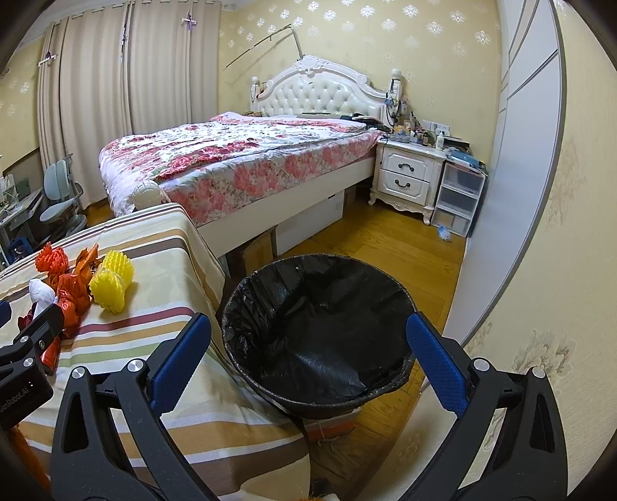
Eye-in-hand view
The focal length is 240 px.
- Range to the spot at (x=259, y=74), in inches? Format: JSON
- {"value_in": 95.9}
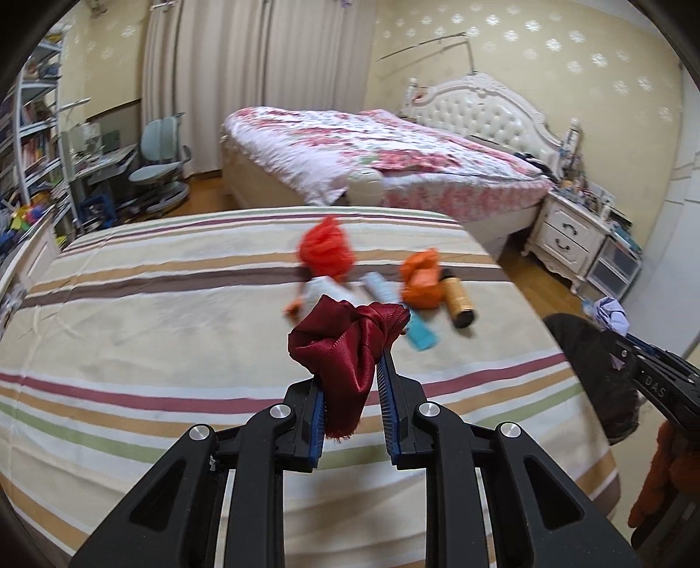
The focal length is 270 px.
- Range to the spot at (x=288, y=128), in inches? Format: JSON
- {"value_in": 42.3}
